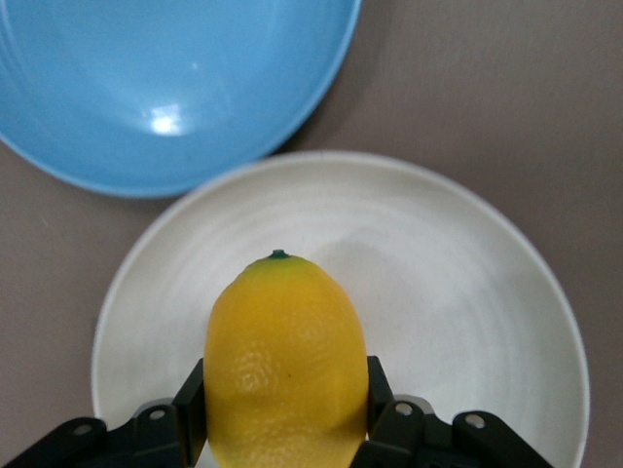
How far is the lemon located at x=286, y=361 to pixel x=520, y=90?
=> 6.4 inches
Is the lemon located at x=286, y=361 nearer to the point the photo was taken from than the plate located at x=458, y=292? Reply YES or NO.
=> YES
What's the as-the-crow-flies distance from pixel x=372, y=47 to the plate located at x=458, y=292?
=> 4.8 inches
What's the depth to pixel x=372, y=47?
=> 7.1 inches
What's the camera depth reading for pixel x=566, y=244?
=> 7.2 inches
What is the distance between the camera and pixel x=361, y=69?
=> 7.1 inches
